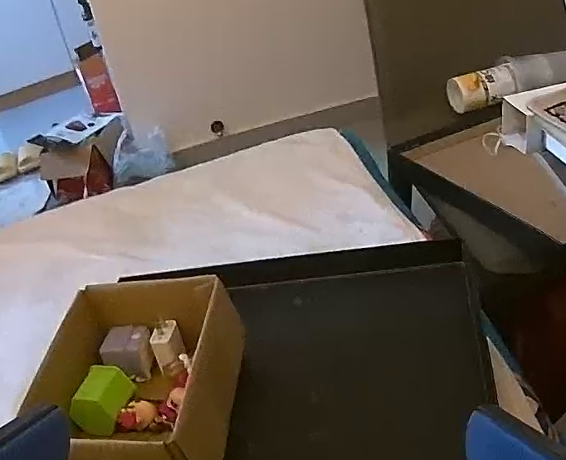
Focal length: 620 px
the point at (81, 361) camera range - 53 centimeters.
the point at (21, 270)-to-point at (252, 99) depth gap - 101 centimeters.
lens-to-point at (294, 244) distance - 70 centimeters.
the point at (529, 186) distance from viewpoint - 73 centimeters.
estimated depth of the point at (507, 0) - 91 centimeters.
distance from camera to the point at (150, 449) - 38 centimeters.
